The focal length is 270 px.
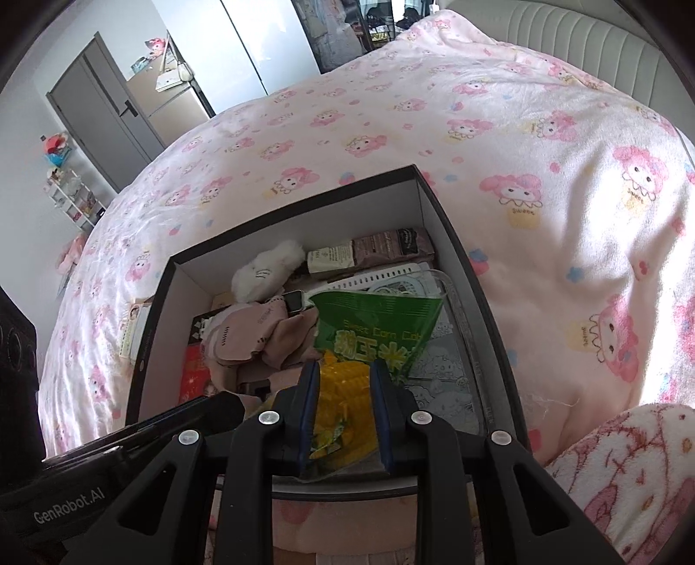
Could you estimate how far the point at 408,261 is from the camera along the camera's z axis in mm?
259

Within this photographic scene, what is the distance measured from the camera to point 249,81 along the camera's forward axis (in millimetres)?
1279

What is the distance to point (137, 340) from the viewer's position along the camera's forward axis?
0.354m

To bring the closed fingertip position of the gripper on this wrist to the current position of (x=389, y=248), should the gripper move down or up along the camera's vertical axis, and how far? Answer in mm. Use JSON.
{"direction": "up", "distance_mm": 86}

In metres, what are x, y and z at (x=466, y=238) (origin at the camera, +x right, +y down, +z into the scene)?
(0.136, -0.066, 0.270)

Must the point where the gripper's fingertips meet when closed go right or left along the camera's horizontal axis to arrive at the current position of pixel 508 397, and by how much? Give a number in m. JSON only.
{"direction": "right", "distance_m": 0.082}

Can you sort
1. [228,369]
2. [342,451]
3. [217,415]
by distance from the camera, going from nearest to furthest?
[217,415]
[342,451]
[228,369]

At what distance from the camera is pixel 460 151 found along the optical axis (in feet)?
1.139

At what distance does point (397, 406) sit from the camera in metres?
0.085

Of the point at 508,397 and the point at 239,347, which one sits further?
the point at 239,347

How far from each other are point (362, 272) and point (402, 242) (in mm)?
51

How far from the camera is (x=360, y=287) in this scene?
23.9 cm

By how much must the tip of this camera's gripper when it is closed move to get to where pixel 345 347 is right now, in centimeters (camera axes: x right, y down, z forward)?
(0.0, 0.0, 6.5)

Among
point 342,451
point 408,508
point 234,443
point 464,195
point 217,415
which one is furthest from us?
point 464,195

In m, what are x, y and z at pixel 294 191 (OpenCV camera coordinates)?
(-0.081, -0.175, 0.413)

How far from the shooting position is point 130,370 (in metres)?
0.330

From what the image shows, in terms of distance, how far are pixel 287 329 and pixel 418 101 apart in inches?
22.84

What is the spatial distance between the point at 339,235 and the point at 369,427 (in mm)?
196

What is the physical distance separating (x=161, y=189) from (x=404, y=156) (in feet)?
2.403

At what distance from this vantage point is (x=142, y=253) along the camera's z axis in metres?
0.475

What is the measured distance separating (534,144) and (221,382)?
1.587 ft

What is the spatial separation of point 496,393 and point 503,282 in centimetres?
14.2

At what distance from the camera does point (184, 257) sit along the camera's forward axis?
279 millimetres

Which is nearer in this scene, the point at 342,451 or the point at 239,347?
the point at 342,451

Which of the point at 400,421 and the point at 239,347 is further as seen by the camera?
the point at 239,347

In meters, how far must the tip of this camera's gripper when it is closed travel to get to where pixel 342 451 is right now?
0.053

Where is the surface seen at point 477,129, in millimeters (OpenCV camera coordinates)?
(228, -288, 350)
